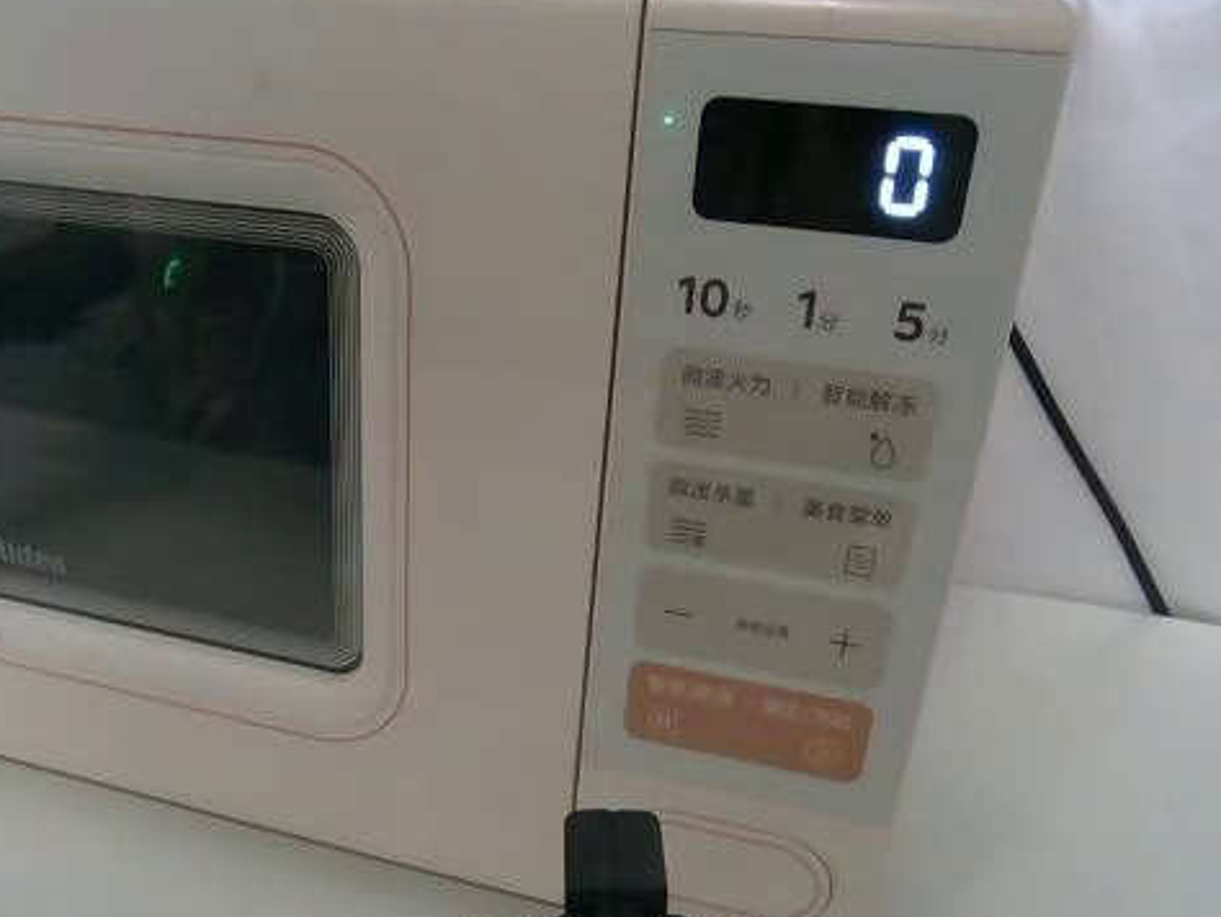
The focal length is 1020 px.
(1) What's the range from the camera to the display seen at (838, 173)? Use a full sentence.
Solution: From where the picture was taken, the display seen at (838, 173) is about 20.0cm away.
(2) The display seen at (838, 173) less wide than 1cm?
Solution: No.
